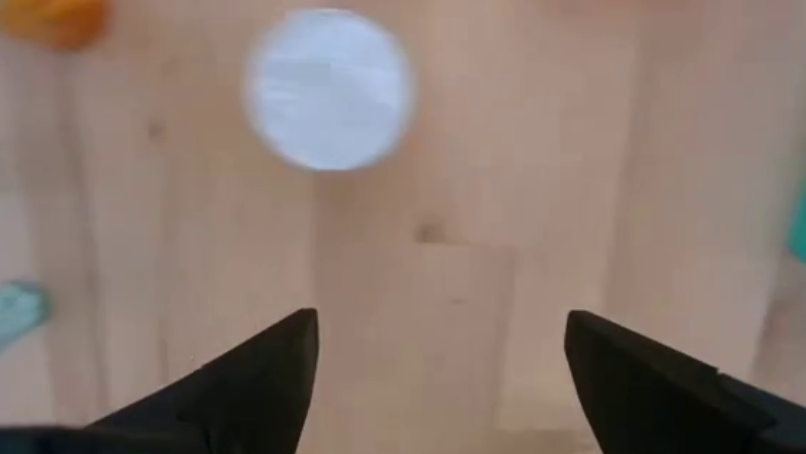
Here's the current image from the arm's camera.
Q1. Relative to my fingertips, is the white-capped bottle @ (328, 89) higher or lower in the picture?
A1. Higher

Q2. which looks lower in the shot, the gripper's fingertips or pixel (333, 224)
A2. The gripper's fingertips

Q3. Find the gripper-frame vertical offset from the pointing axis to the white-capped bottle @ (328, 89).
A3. Up: 2.1 in

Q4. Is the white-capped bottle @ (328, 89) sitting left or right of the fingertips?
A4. Left

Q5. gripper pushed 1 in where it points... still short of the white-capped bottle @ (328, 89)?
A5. Yes

